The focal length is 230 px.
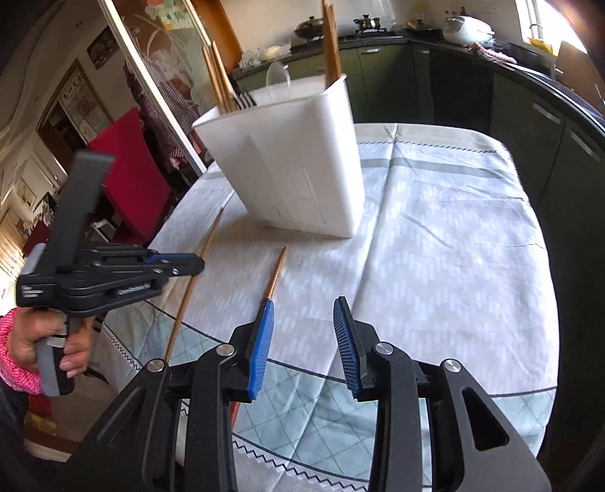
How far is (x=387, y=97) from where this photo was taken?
53.50 inches

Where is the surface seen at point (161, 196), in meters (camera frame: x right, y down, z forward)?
(-0.772, -0.294, 1.110)

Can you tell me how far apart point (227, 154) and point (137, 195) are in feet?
3.299

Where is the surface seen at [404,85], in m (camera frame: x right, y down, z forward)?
(0.749, -1.186, 1.254)

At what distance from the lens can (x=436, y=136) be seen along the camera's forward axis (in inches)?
12.37

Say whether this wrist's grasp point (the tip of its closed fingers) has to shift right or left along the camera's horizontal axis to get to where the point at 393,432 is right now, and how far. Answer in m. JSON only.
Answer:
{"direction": "right", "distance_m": 0.022}

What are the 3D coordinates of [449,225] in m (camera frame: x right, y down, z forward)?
(0.162, -0.026, 0.216)

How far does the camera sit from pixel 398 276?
0.672ft

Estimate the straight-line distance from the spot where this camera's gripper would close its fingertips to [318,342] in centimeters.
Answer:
7.9

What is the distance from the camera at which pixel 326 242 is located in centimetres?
25.5

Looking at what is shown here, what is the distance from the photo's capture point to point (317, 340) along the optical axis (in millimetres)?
195

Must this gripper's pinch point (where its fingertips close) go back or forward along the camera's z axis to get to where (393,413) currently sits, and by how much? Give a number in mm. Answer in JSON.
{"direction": "back", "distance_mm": 81}

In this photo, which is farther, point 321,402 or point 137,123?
point 137,123

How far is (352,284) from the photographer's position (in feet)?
0.709

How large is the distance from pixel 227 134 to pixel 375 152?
9.41 inches

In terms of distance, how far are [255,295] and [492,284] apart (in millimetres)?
244

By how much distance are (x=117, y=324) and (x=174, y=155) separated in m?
1.165

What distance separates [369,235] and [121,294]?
0.231 m

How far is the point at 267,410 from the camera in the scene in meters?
0.167

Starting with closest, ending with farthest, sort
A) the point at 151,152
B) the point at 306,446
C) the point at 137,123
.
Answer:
the point at 306,446 < the point at 137,123 < the point at 151,152

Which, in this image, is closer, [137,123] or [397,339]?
[397,339]

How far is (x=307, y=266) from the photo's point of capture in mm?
244

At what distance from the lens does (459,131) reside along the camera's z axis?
309mm

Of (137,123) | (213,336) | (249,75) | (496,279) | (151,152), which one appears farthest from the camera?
(249,75)

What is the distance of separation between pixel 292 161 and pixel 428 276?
0.160 m

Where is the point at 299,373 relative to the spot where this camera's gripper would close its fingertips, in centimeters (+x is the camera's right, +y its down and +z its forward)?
(-0.2, 7.0, 5.2)
